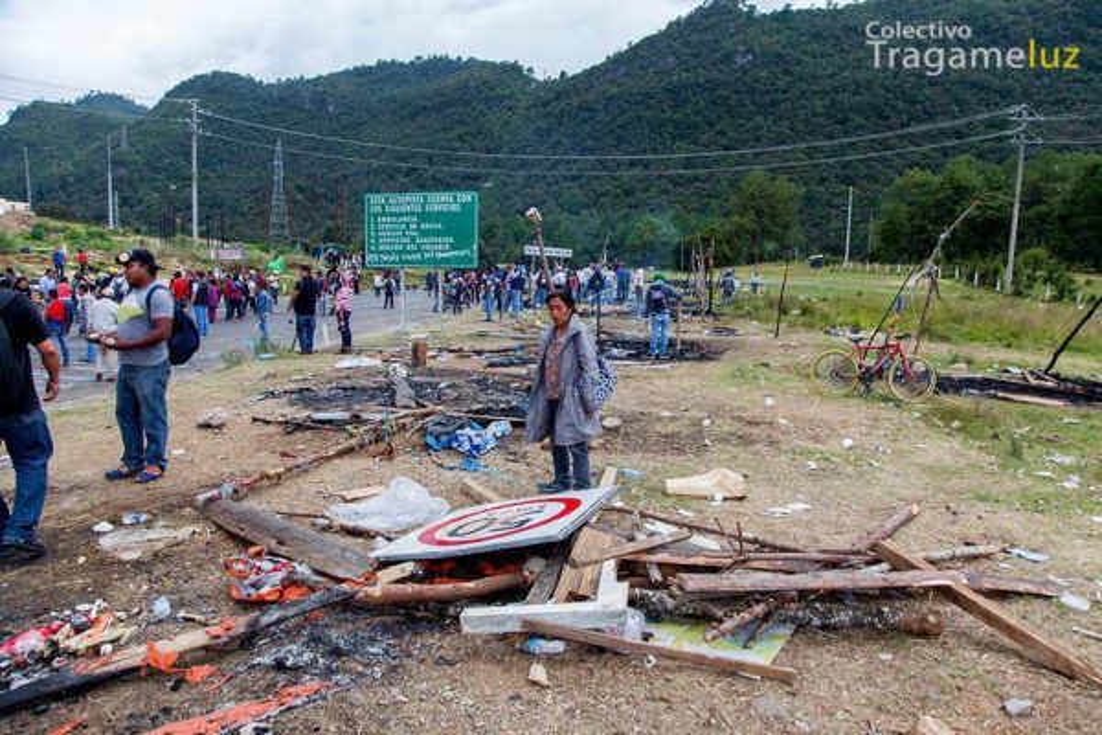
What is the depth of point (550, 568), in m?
4.043
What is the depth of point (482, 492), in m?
5.943
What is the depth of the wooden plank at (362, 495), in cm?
613.1
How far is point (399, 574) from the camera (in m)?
4.227
